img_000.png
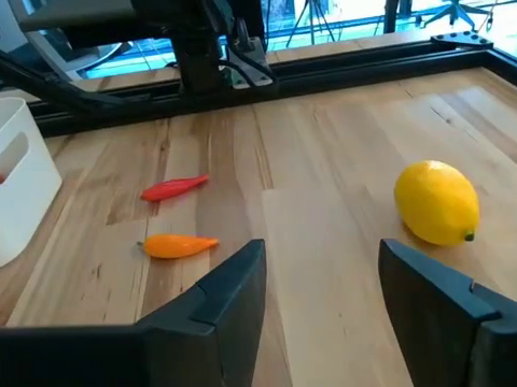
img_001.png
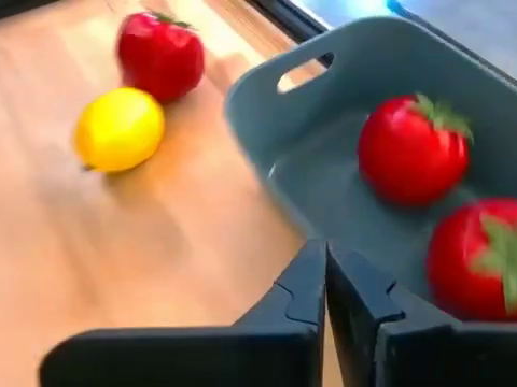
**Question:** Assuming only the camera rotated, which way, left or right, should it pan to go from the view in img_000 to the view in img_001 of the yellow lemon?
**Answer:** Right

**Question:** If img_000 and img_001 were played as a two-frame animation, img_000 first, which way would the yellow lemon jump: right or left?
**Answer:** Left

